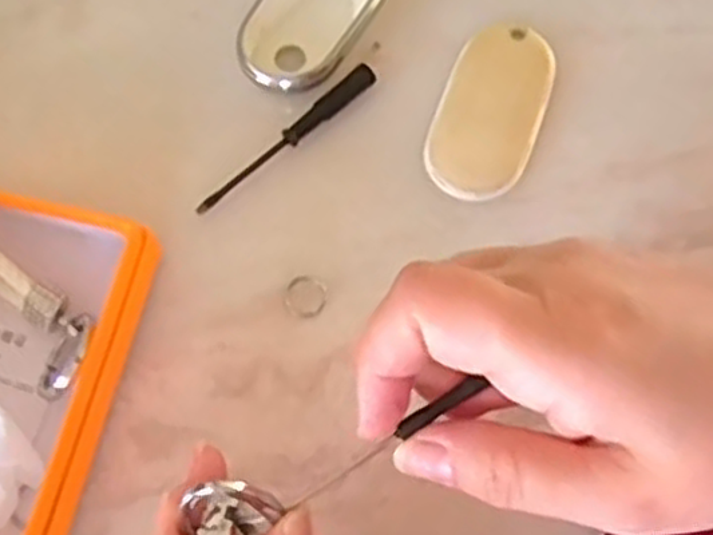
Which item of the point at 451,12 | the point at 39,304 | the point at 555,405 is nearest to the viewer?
the point at 555,405

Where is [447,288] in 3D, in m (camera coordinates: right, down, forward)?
(0.021, 0.005, 0.210)

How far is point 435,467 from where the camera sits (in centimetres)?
23.0

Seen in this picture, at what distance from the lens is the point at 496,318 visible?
207 mm

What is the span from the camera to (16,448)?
295mm

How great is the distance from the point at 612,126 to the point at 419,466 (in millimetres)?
180

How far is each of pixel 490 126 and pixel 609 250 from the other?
0.123 metres

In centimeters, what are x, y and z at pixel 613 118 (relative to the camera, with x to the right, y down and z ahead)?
(10.0, -5.8, 35.2)

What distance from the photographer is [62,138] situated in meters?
0.349

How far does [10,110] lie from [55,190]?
0.043 metres

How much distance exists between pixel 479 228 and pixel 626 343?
13.2cm

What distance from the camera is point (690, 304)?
0.729 feet

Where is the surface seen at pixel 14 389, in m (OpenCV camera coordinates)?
(-0.123, 0.044, 0.316)

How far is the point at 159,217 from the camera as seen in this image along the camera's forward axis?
0.339 meters

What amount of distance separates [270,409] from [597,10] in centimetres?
21.0

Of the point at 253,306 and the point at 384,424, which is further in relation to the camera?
the point at 253,306

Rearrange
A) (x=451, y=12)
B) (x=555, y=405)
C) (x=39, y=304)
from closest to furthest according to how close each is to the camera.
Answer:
(x=555, y=405)
(x=39, y=304)
(x=451, y=12)

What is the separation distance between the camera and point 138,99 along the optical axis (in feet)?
1.171

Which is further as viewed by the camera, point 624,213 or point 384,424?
point 624,213

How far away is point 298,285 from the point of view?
328 mm

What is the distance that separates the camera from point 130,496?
1.006 feet

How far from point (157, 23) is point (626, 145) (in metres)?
0.199

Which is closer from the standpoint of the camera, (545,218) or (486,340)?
(486,340)
